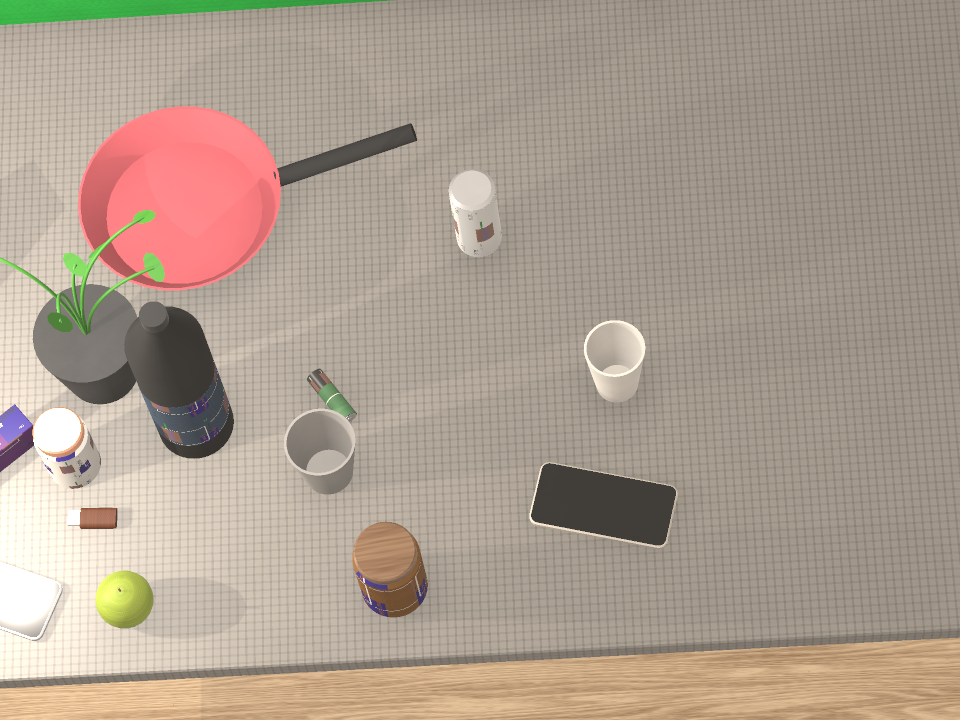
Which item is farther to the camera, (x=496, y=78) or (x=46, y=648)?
(x=496, y=78)

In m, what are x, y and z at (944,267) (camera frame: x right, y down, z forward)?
(0.537, -0.107, 3.736)

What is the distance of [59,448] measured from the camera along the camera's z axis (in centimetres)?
360.2

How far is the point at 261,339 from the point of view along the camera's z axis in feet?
12.333

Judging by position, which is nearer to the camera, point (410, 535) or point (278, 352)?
point (410, 535)

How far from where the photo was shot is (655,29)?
3.884 meters

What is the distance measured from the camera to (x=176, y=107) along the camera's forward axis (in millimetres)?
3835

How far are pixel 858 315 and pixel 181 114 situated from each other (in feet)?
2.739

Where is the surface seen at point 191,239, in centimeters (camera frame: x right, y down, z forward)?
(-34.0, -14.2, 381.2)

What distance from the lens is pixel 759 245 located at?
3763 millimetres

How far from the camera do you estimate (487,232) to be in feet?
12.212

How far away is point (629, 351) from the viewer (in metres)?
3.673

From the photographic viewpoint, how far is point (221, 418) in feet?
11.995

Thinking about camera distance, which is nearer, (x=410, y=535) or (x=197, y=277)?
(x=410, y=535)

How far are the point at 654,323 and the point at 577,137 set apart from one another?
0.258 meters

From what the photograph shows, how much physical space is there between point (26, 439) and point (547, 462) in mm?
597

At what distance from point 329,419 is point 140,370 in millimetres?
248
